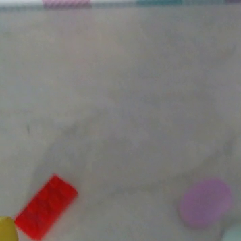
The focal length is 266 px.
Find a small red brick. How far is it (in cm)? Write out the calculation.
Pixel: (46, 206)
Opposite edges: (34, 197), (58, 218)
Size in pixels = sqrt((58 - 34)^2 + (218 - 197)^2) = 32 px
True size ≈ 3.4 cm
Depth = focal length * true size / size in pixels = 266 * 3.4 / 32 = 28.3 cm
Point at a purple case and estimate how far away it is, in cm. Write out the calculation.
Pixel: (205, 201)
Opposite edges: (189, 187), (220, 218)
Size in pixels = sqrt((220 - 189)^2 + (218 - 187)^2) = 44 px
True size ≈ 4.3 cm
Depth = focal length * true size / size in pixels = 266 * 4.3 / 44 = 26.0 cm
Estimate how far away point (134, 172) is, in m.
0.317
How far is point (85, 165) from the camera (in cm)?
32.0
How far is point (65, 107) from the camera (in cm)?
36.4
